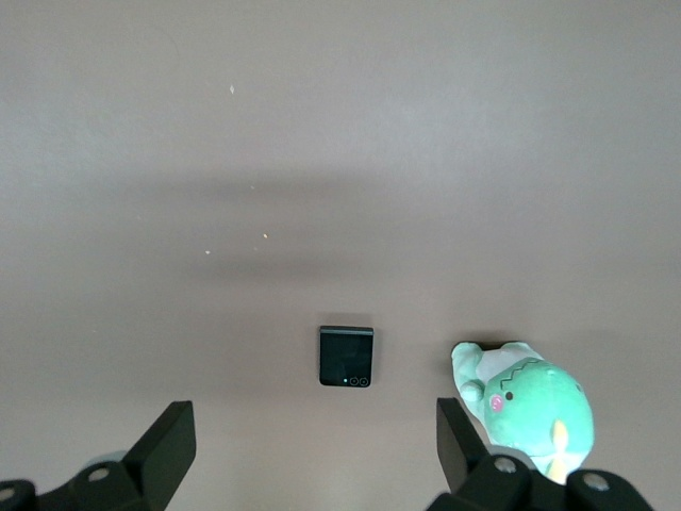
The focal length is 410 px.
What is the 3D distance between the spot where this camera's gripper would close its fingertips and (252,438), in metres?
0.498

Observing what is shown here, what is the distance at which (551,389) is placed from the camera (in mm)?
387

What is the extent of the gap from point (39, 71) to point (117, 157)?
0.130m

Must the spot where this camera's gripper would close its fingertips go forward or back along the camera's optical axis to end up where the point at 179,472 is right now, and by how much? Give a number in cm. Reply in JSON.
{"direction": "back", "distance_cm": 3.0}

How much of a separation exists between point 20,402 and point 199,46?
572 millimetres

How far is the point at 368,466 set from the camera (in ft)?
1.979

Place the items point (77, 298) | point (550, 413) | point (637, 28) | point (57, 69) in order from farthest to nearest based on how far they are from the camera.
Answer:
point (77, 298)
point (57, 69)
point (637, 28)
point (550, 413)

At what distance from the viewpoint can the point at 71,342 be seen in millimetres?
578

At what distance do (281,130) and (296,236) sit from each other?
5.17 inches

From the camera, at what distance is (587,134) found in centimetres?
47.9

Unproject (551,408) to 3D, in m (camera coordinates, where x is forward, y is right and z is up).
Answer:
(0.381, 0.195, -0.141)

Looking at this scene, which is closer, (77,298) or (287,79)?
(287,79)

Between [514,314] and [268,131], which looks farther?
[514,314]

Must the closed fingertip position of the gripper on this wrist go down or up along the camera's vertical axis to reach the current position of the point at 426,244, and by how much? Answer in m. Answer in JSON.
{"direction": "up", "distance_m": 0.076}

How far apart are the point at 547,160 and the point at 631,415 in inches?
14.77

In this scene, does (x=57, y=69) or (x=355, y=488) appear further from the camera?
(x=355, y=488)

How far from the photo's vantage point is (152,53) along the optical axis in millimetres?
481

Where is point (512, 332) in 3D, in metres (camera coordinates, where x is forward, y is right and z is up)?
(0.542, 0.224, -0.100)

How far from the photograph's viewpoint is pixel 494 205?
504 mm

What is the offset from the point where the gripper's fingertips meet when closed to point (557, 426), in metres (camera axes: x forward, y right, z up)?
(0.213, 0.208, -0.096)

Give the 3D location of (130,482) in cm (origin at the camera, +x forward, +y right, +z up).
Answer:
(10.2, -5.3, -5.6)

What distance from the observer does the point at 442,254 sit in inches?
20.56

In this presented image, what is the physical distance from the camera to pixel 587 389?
1.824 ft

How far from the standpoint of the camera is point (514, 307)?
0.534 meters

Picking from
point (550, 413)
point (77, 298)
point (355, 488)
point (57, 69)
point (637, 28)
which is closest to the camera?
point (550, 413)

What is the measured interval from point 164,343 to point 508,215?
48.8 cm

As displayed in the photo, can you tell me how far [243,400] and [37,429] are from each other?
0.323m
